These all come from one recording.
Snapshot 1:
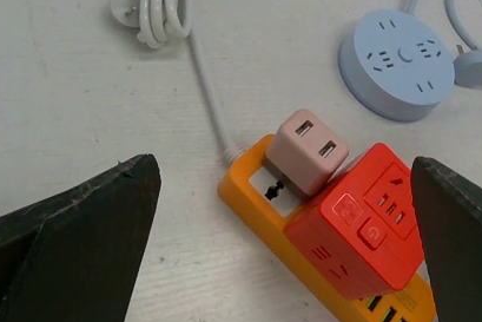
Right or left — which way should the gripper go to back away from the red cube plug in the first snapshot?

Left.

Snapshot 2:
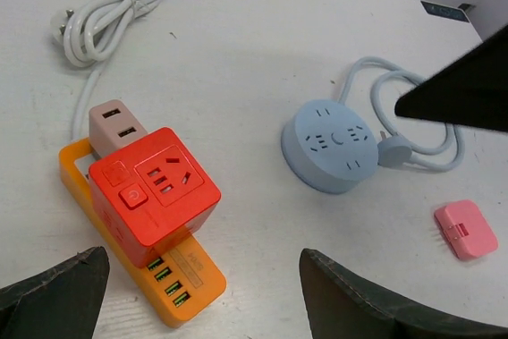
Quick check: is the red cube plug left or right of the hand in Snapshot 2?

Left.

